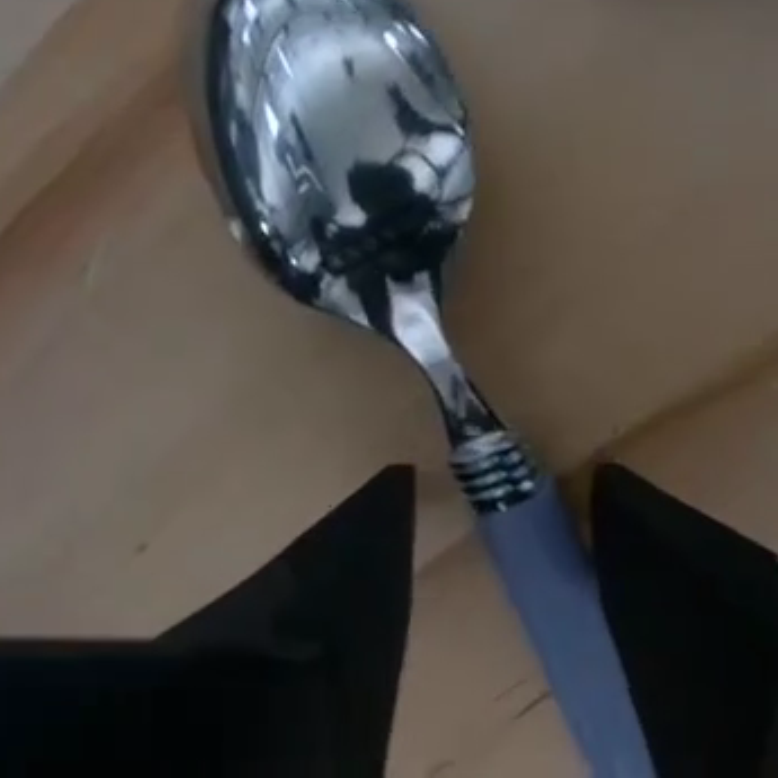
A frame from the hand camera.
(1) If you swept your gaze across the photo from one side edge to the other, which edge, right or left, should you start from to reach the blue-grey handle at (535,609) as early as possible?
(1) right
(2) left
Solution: 1
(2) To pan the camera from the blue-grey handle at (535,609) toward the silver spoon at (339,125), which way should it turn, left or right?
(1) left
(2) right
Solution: 1
